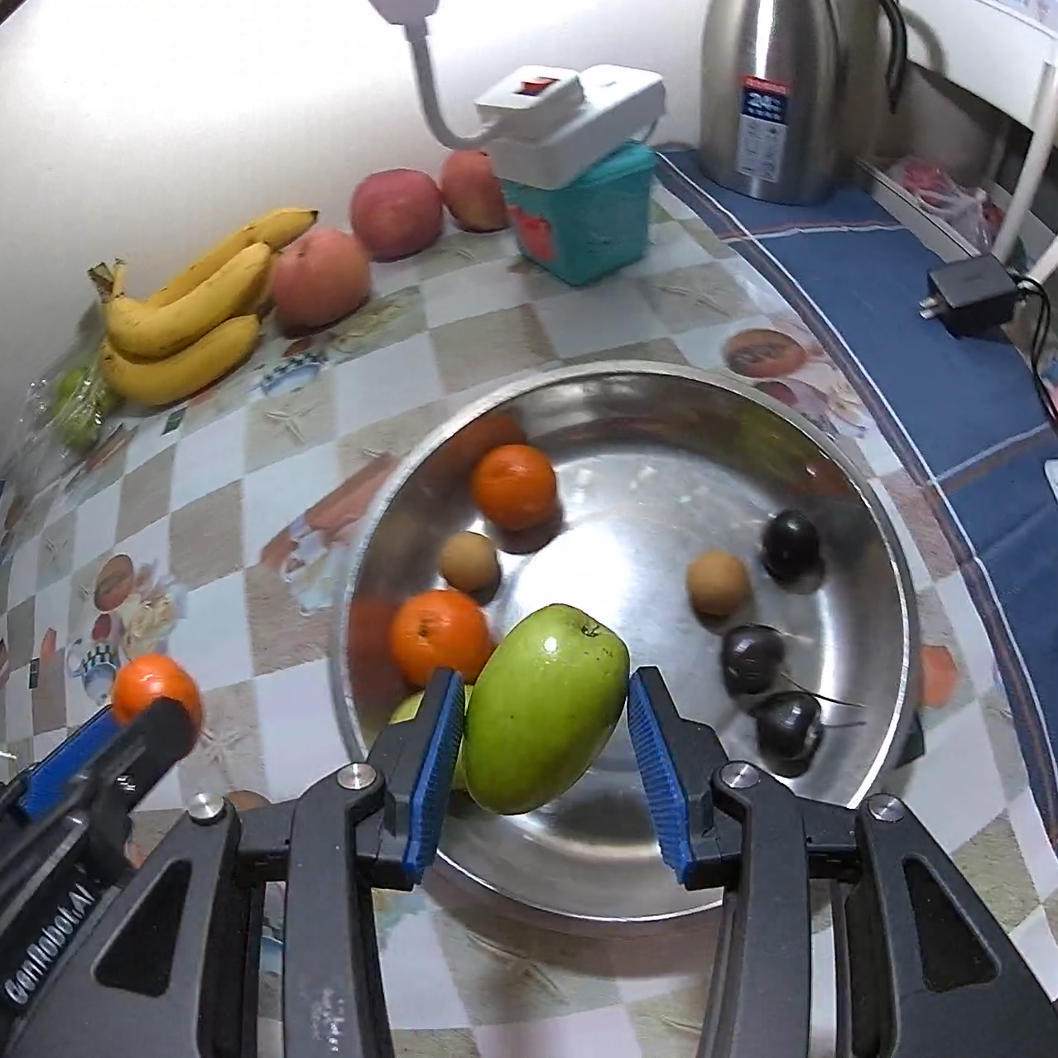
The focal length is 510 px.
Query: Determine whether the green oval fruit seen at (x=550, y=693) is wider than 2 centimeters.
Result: Yes
